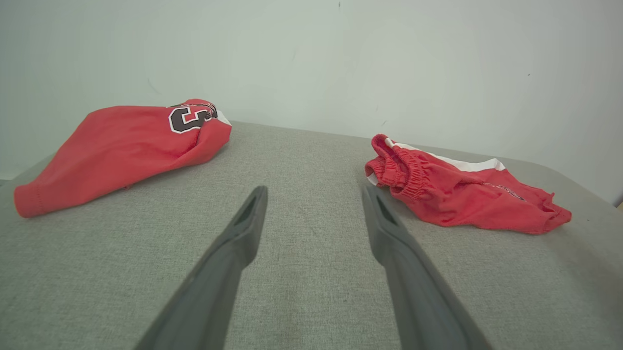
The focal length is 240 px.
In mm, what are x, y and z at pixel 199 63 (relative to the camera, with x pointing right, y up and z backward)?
(-240, 241, -507)

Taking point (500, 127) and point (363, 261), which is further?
point (500, 127)

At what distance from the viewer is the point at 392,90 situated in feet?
1.925

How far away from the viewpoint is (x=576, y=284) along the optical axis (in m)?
0.244

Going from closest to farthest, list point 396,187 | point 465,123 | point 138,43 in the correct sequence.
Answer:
point 396,187 < point 138,43 < point 465,123

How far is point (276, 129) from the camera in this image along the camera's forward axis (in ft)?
1.448

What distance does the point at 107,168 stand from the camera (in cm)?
23.5

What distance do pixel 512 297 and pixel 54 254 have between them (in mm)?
400

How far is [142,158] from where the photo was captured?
252 mm

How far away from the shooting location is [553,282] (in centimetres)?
23.9

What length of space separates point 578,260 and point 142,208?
1.610ft

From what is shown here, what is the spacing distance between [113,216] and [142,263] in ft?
0.212

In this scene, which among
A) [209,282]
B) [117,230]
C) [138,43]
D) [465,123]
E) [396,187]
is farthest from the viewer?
[465,123]

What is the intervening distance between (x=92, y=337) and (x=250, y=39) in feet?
1.715

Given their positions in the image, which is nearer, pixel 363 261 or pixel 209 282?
pixel 209 282

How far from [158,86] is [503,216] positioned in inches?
26.21

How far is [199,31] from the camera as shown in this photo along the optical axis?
47.7 centimetres

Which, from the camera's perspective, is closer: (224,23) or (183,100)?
(224,23)

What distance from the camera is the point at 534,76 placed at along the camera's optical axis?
60.7 cm

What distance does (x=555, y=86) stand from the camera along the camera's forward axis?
627 millimetres

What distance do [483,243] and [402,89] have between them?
1.430ft

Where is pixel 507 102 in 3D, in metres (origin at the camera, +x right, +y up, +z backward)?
(0.542, 0.200, -0.637)

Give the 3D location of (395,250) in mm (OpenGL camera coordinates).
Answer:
(25, -23, -73)
